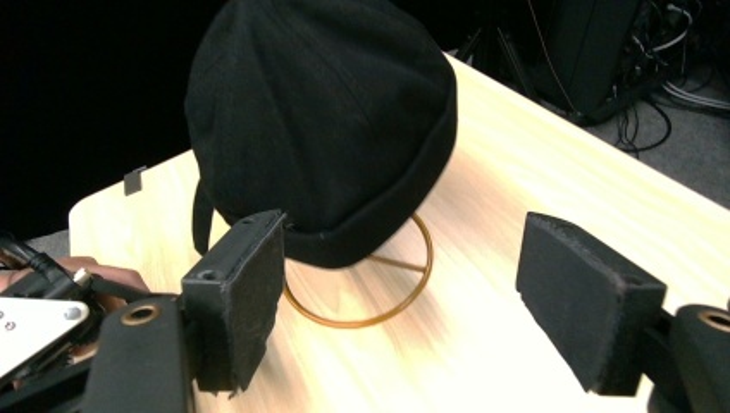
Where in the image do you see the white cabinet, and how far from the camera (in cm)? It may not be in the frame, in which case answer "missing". missing
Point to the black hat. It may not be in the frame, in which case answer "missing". (x=319, y=121)
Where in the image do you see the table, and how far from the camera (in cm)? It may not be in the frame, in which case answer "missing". (x=481, y=343), 31.0 cm
